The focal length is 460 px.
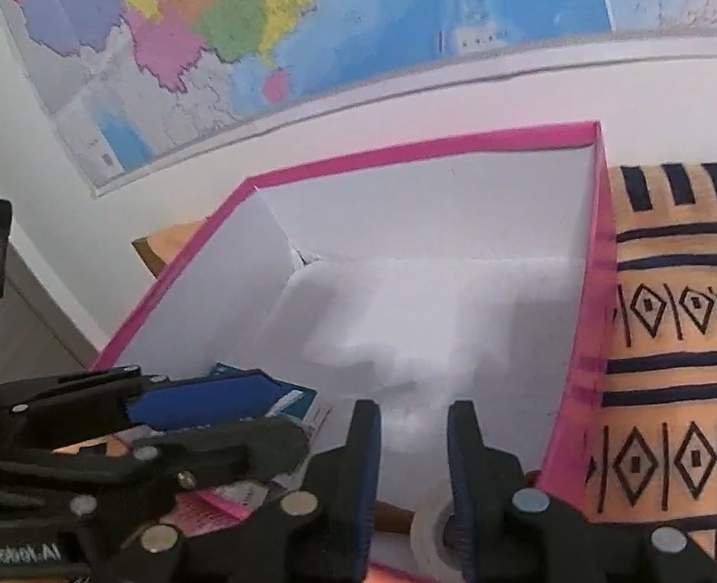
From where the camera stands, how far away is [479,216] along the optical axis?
306mm

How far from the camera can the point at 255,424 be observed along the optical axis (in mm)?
126

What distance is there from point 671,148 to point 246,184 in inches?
13.23

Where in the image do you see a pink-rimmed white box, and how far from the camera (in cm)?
(595, 250), 16.1 cm

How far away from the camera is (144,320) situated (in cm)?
31.2

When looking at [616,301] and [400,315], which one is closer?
[616,301]

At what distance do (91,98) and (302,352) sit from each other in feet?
1.56

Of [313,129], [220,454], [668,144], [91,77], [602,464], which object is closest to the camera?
[220,454]

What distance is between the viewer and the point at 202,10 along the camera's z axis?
0.34m

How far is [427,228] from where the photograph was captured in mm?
337

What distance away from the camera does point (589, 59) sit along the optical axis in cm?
23.5

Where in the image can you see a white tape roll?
(431, 529)

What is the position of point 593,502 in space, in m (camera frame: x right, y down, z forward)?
(0.110, 0.101, 0.181)

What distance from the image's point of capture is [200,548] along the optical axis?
2.74 inches

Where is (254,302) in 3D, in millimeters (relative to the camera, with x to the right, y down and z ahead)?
(-92, 9, 399)

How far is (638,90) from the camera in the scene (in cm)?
23.0

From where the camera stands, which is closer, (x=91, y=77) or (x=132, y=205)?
(x=91, y=77)

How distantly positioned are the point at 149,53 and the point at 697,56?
49.3 centimetres

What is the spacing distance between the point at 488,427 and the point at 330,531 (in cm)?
18.4
